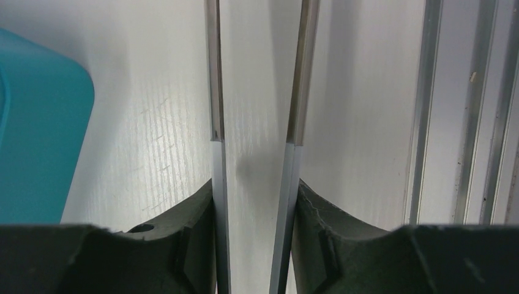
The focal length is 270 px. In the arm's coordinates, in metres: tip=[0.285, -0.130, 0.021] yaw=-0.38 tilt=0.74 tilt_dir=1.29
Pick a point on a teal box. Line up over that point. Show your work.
Teal box: at (46, 82)
Going straight down, the gripper lands at: (257, 170)
Gap right in the image ≈ -0.107 m
Gap up in the image ≈ 0.051 m
Image right, in the arm's axes = (cos(yaw), sin(yaw)) = (cos(-0.38), sin(-0.38)) = (0.929, -0.371)
Image up, in the arm's axes = (-sin(yaw), cos(yaw)) = (0.371, 0.929)
Move = gap right × image right + gap up × image up = -0.107 × (0.929, -0.371) + 0.051 × (0.371, 0.929) = (-0.080, 0.087) m
New position = tip + move = (0.285, -0.130) + (-0.080, 0.087) = (0.205, -0.043) m
Length of the move = √((-0.080)² + 0.087²) = 0.118 m
Lined up before the move (within 0.02 m)? 0.118 ≥ 0.02, so no
